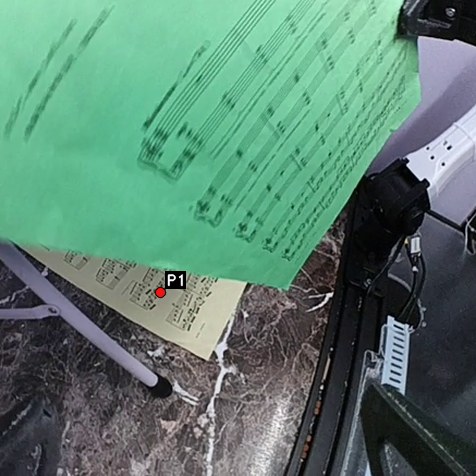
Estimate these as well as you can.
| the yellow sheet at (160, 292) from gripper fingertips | 0.338 m |
